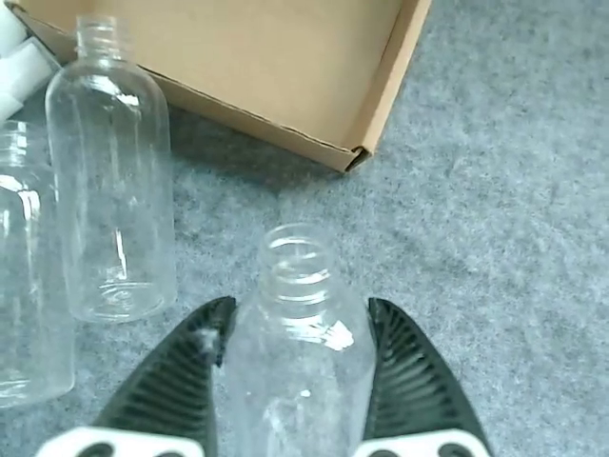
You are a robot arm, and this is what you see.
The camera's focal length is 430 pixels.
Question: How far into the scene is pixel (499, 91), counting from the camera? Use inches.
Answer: 9.0

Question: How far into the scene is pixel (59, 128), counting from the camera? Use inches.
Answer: 6.3

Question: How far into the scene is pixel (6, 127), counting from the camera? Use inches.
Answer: 7.8

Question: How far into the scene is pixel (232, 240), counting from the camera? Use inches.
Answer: 8.0

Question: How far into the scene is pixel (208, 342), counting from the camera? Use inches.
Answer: 4.0

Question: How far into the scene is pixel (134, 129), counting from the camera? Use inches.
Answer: 6.4

